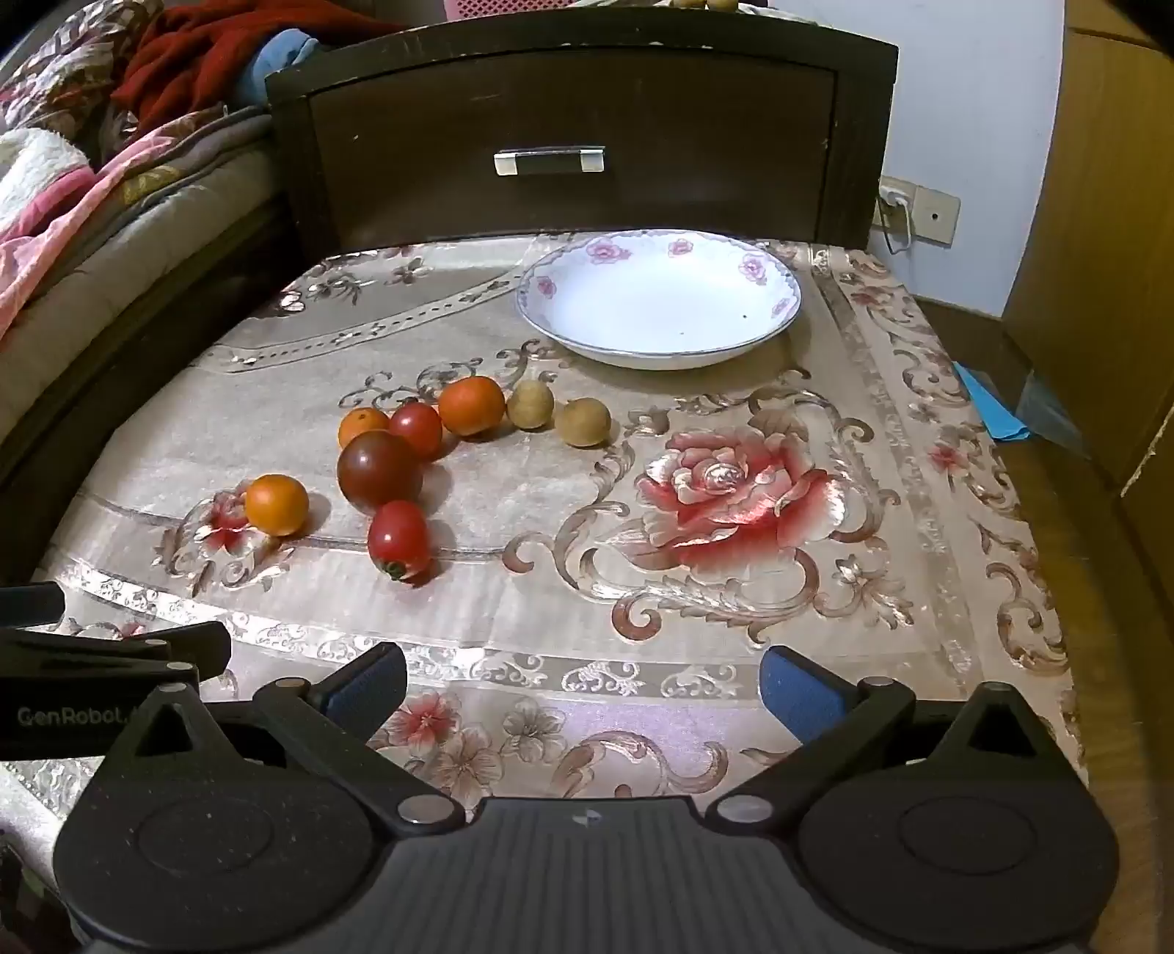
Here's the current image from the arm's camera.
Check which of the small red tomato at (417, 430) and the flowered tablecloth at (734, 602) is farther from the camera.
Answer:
the small red tomato
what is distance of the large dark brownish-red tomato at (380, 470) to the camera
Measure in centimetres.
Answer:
~22.4 centimetres
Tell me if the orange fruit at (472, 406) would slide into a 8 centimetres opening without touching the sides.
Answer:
yep
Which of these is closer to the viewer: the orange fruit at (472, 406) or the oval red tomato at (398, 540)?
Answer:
the oval red tomato
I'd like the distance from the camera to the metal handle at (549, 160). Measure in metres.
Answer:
~0.356 metres
